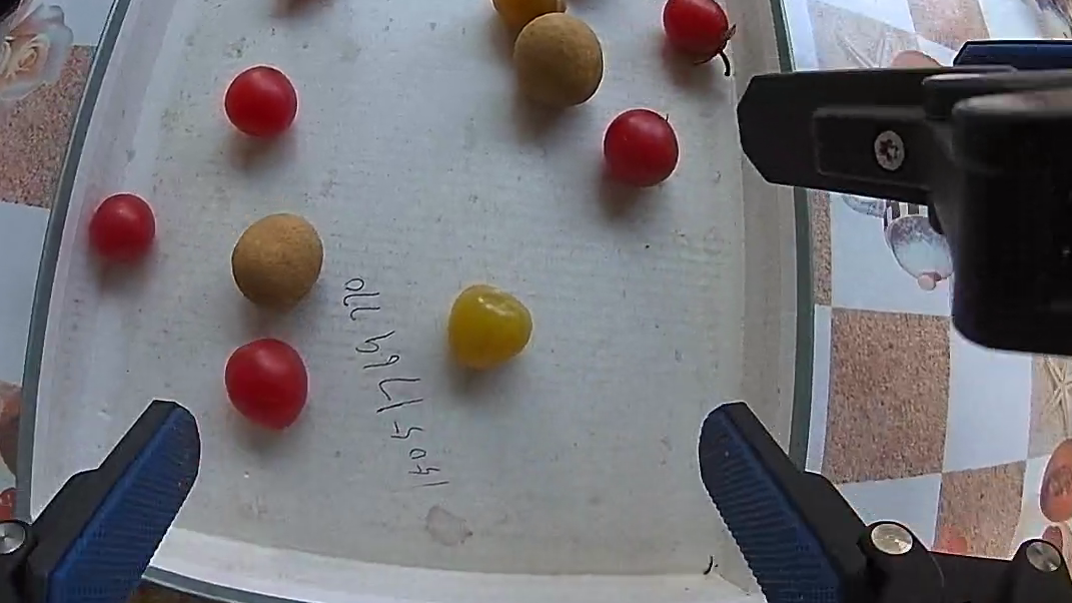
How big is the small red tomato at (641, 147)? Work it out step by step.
Real size: about 2.2 cm
Opposite edges: (641, 109), (641, 186)
Apparent size = 186 - 109 = 77 px
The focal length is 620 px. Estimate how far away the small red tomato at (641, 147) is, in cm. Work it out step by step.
Depth = focal length * real size / apparent size = 620 * 2.2 / 77 = 17.7 cm
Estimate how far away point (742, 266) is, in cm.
18.1
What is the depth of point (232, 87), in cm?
17.1
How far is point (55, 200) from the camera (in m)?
0.147
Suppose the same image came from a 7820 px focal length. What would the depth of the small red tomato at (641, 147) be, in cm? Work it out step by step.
Depth = focal length * real size / apparent size = 7820 * 2.2 / 77 = 223.4 cm
